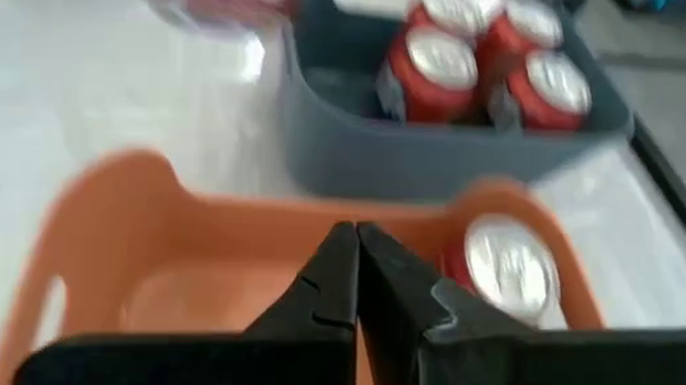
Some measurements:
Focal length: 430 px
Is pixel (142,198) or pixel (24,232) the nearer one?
Pixel (142,198).

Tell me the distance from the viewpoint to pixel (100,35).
39.5 cm.

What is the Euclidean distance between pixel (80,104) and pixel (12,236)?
12.6 cm.

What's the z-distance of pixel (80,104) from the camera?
35.2 cm.

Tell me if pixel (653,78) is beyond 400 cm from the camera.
Nope.

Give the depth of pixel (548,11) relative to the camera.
39.2 cm.

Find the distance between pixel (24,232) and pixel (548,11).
46.2 cm.

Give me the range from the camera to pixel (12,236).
28.5 cm.

